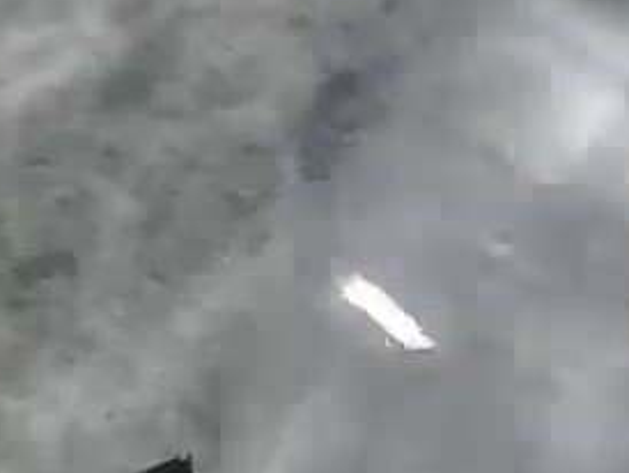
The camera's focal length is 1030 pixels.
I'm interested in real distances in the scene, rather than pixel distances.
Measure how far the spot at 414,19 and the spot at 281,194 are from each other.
Somewhere around 1.1 inches.

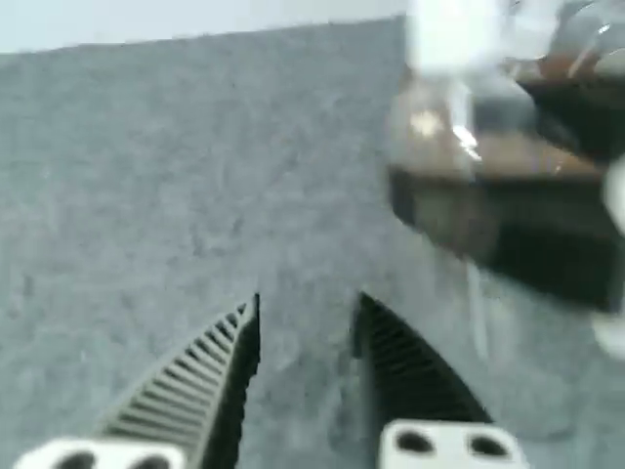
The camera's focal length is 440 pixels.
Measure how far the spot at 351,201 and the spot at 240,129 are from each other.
Somewhere around 4.6 inches.

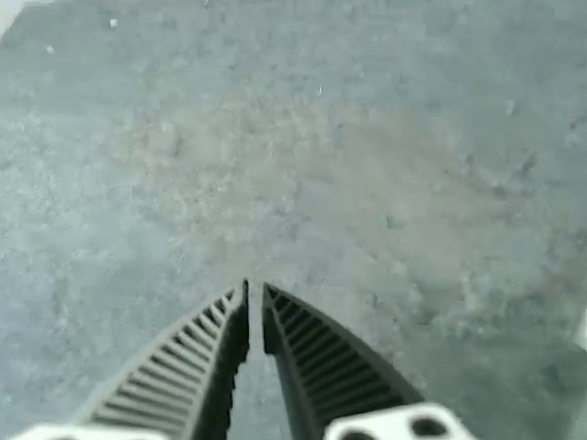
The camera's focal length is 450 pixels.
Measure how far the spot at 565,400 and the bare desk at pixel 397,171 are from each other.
Somewhere around 5.1 inches.

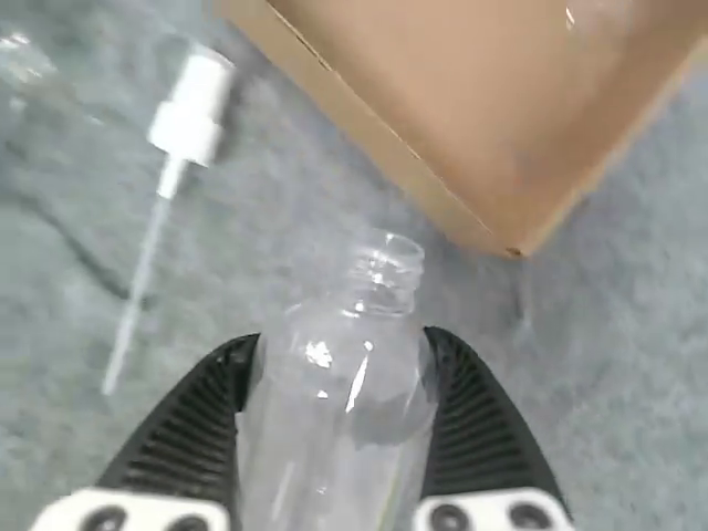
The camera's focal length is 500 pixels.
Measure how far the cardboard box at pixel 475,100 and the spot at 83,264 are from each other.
Somewhere around 7.4 inches.

